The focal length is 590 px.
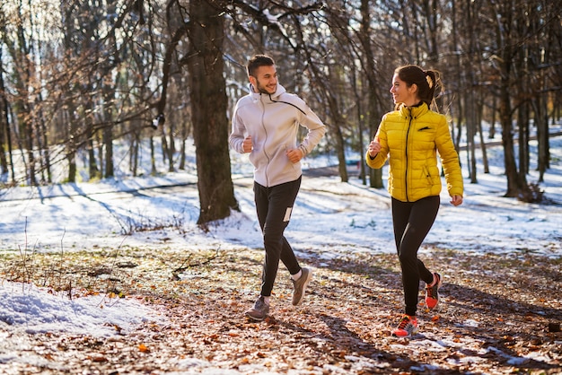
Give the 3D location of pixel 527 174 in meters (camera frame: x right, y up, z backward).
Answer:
(12.07, 0.64, -28.80)

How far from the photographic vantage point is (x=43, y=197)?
21609 mm

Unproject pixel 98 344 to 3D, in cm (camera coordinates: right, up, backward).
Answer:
(-117, -101, -376)

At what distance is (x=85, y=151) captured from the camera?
13.1 metres

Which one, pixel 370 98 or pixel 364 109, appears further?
pixel 364 109

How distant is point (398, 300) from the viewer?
5789 millimetres

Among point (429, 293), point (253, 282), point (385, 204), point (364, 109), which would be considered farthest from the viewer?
point (364, 109)

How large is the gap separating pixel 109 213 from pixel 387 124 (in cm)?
1403

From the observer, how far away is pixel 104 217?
16625mm

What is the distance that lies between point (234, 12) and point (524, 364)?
5.45 meters

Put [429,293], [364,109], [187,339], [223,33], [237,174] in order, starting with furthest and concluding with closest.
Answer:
1. [237,174]
2. [364,109]
3. [223,33]
4. [429,293]
5. [187,339]

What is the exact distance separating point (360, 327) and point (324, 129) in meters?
1.67

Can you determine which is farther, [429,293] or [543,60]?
[543,60]

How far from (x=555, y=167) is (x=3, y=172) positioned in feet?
96.2

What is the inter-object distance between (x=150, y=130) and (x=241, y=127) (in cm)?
2603

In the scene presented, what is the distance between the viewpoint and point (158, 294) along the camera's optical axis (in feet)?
18.1

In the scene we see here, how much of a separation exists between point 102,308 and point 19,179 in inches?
252

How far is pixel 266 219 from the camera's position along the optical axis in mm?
4805

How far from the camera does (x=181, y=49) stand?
18156 millimetres

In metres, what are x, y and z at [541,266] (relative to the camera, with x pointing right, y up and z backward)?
(3.49, -1.06, -7.86)

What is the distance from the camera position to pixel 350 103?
25.0 m

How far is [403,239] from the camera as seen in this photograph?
439 cm

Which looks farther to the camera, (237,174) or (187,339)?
(237,174)
